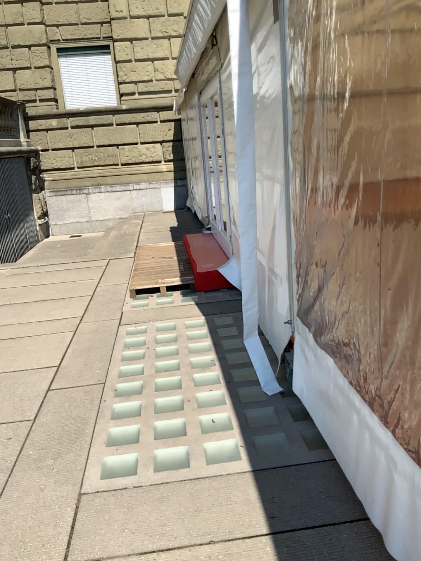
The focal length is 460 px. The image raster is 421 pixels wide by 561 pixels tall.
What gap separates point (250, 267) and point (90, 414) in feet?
4.47

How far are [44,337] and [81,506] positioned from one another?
2.29 m

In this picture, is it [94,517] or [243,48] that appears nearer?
[94,517]

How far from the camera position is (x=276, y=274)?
2.92m

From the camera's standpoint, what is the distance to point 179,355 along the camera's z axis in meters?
3.64

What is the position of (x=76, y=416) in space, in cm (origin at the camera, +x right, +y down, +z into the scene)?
(-82, 88, 288)

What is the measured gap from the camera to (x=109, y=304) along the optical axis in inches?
196

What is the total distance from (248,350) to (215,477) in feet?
3.29

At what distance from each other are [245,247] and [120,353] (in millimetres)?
1492

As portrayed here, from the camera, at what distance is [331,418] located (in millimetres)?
2193

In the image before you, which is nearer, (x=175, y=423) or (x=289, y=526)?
(x=289, y=526)

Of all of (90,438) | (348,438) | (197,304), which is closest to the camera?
(348,438)

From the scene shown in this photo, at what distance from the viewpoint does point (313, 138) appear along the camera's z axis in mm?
2529

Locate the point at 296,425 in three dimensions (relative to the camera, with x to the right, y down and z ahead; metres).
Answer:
(0.49, 0.85, 2.62)

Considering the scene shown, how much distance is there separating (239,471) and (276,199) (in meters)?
1.55

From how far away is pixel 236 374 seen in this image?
10.5ft

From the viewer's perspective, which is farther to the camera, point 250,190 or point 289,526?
point 250,190

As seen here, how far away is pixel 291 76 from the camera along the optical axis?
2553mm

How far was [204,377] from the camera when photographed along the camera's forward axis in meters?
3.25

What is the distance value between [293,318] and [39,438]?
1.67 metres

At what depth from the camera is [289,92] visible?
2578 mm

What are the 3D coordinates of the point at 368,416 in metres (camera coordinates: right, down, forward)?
(0.61, 0.54, 1.77)

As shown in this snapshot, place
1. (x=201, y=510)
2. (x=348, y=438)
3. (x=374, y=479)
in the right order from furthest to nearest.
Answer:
(x=201, y=510) > (x=348, y=438) > (x=374, y=479)
